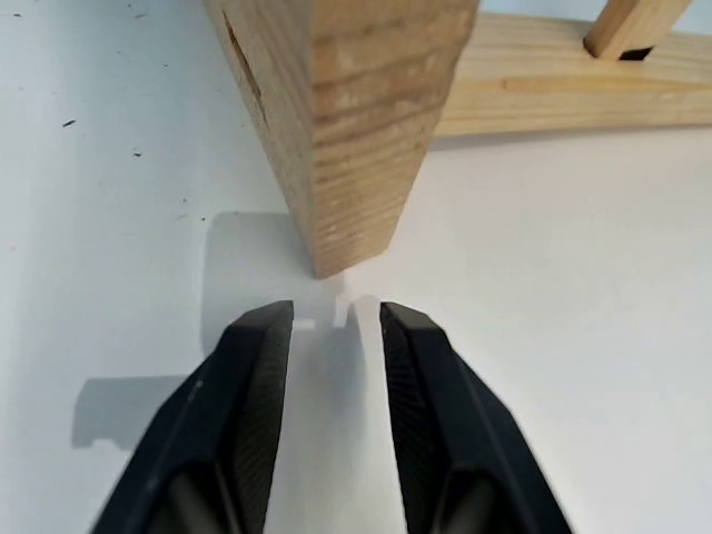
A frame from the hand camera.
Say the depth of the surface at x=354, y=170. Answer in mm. Somewhere near 72 mm.
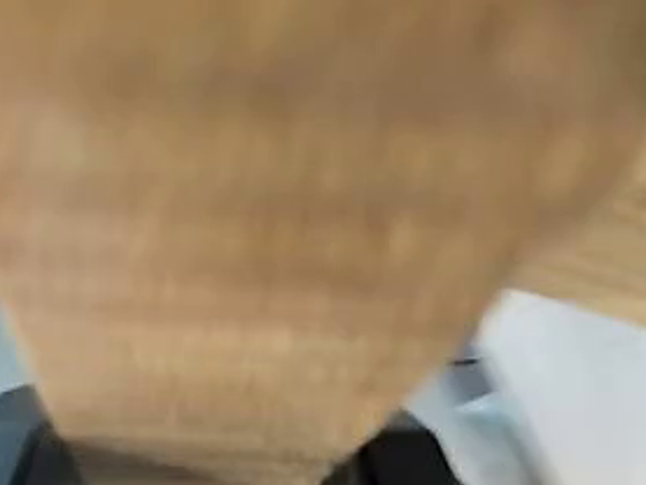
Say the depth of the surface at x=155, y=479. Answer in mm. Somewhere near 75 mm.
